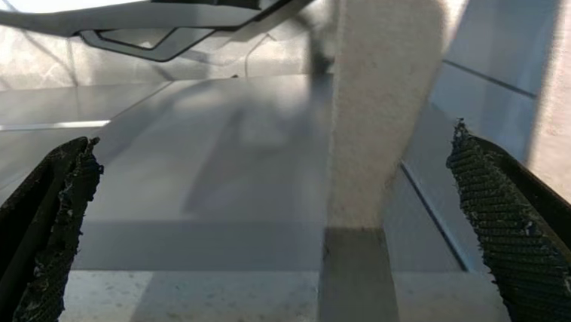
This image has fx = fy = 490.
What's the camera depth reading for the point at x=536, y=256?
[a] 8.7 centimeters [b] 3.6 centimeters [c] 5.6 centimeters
[a]
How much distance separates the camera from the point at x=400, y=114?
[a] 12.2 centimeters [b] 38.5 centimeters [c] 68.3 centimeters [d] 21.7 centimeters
[a]
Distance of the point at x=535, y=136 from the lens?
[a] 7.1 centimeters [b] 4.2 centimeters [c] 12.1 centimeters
[c]
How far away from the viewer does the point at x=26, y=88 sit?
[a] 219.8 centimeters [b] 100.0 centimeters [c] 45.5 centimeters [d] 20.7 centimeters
[b]
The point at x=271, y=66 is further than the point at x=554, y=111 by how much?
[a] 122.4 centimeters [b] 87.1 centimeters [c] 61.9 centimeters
[b]
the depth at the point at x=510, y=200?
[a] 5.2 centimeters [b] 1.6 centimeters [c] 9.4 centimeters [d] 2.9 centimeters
[c]
